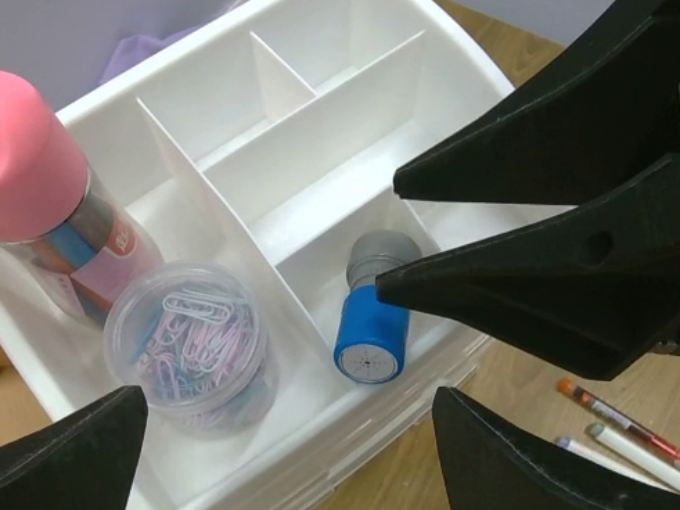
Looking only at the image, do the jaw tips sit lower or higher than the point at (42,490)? In the image, the jaw tips appear higher than the point at (42,490).
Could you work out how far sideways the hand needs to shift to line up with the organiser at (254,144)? Probably 18 millimetres to the left.
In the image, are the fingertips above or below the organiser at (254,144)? In the image, the fingertips are below the organiser at (254,144).
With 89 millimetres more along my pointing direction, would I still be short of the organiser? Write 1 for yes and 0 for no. 1
